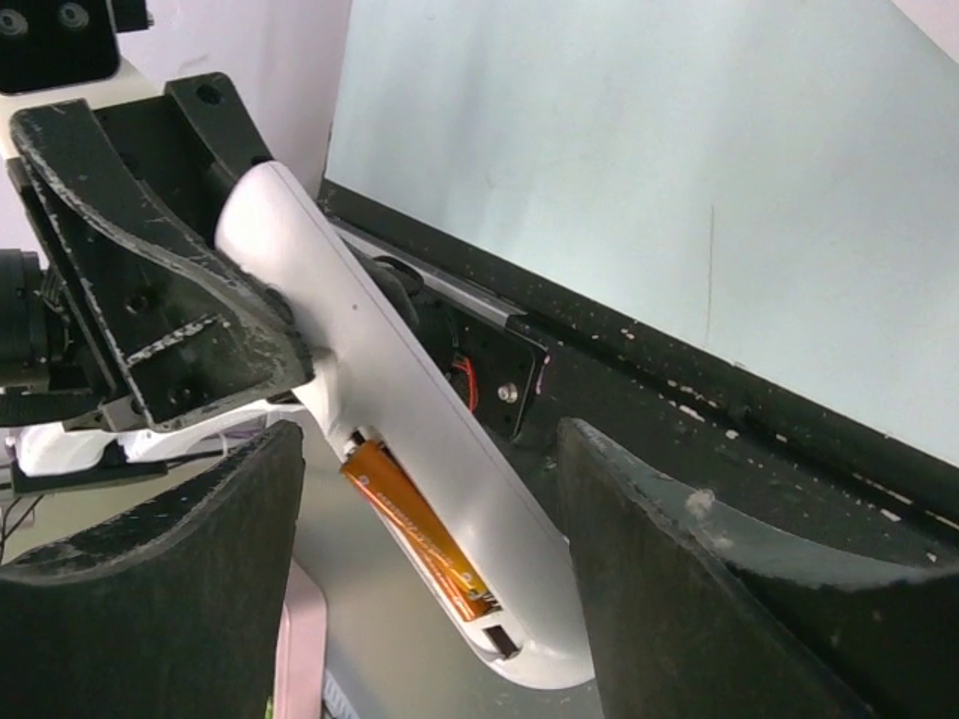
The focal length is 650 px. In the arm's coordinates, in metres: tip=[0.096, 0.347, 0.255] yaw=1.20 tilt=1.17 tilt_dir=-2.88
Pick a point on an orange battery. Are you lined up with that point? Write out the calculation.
Orange battery: pixel (376, 475)
Spot straight below the gripper: (867, 384)
Offset right in the image ≈ -0.003 m
Offset up in the image ≈ -0.009 m
Image right, in the arm's axes = (cos(yaw), sin(yaw)) = (cos(1.20), sin(1.20)) = (0.362, 0.932)
Image up, in the arm's axes = (-sin(yaw), cos(yaw)) = (-0.932, 0.362)
Move = offset right × image right + offset up × image up = -0.003 × (0.362, 0.932) + (-0.009) × (-0.932, 0.362) = (0.007, -0.006) m
New position = tip + move = (0.096, 0.347) + (0.007, -0.006) = (0.103, 0.341) m
Distance to move = √(0.007² + (-0.006)²) = 0.009 m
Lined up (within 0.02 m)? 0.009 < 0.02, so yes
